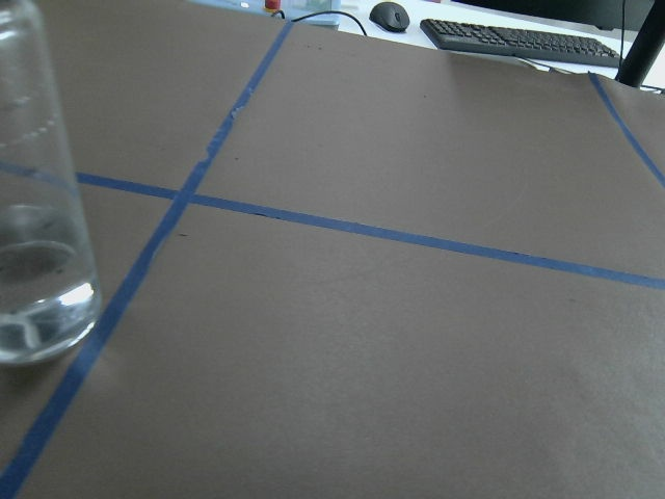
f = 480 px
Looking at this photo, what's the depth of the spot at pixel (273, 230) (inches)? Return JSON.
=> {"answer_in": 11.8}
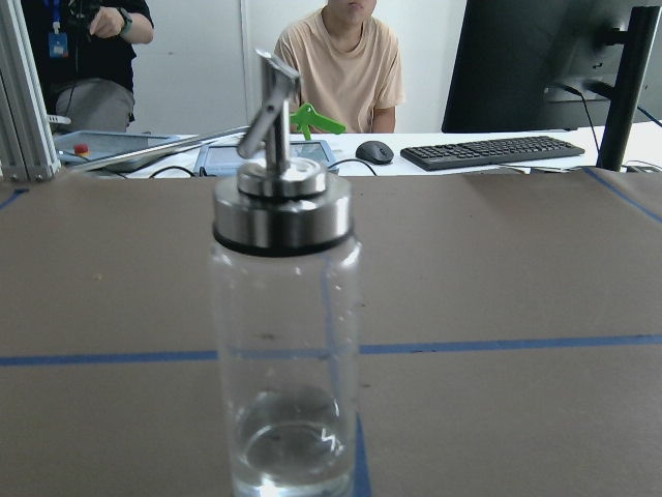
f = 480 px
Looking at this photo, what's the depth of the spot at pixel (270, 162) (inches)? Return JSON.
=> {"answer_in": 6.8}
